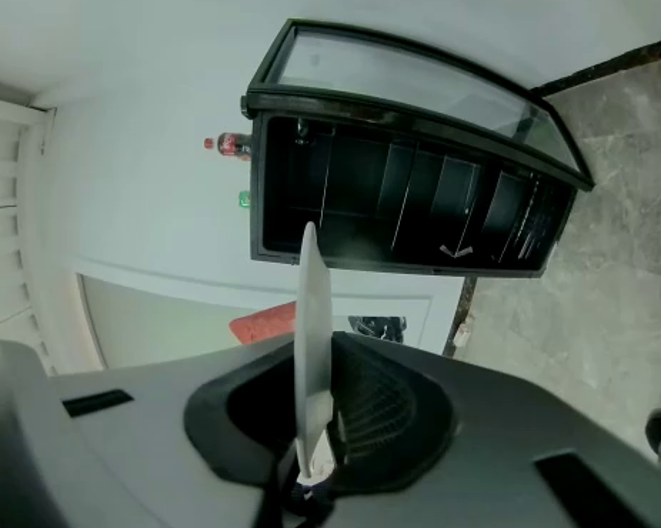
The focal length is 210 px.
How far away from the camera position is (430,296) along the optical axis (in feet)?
3.518

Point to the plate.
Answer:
(310,357)

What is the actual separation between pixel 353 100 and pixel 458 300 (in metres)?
1.147

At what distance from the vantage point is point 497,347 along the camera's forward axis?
91.4 centimetres

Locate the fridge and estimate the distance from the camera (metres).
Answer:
[410,200], 0.794 metres

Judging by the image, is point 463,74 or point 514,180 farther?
point 514,180

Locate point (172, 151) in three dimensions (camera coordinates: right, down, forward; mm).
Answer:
(-646, -429, 677)

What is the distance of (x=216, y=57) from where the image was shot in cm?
51.1

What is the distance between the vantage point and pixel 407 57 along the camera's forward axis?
448 mm

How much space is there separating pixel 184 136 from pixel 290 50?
546 millimetres

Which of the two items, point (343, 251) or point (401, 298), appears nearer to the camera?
point (343, 251)

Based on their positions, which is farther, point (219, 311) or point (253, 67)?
point (219, 311)

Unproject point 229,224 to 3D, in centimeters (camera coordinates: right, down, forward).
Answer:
(-42.0, -15.4, 83.1)

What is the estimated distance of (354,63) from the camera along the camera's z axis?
0.412 metres

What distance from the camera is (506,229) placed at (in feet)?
2.482

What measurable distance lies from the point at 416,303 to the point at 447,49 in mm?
1095

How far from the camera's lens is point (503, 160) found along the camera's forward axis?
0.430 m

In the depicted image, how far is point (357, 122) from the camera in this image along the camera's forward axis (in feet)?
1.233

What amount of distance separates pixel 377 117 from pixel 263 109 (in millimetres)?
232
